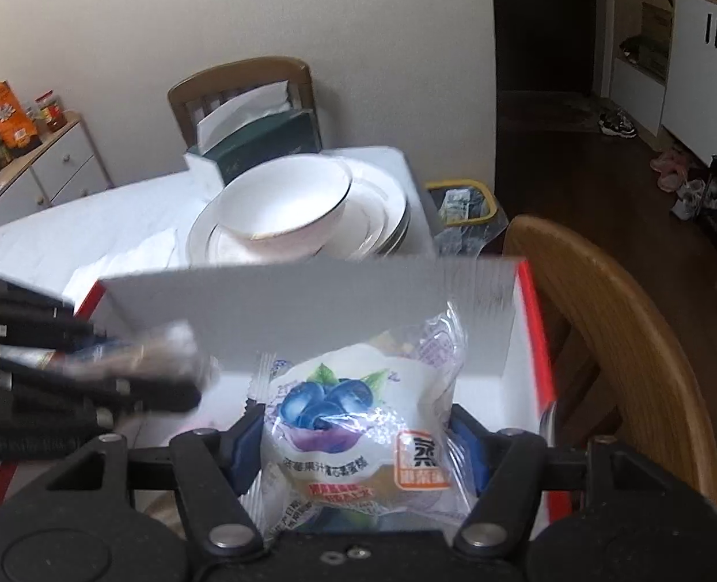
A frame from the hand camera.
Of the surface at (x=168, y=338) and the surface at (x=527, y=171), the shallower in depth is the surface at (x=168, y=338).
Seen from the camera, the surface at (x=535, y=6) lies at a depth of 2097 mm.
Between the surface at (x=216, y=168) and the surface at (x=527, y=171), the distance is 1786 mm.
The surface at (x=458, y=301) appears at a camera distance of 243 mm.
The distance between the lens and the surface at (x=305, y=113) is 509 mm.
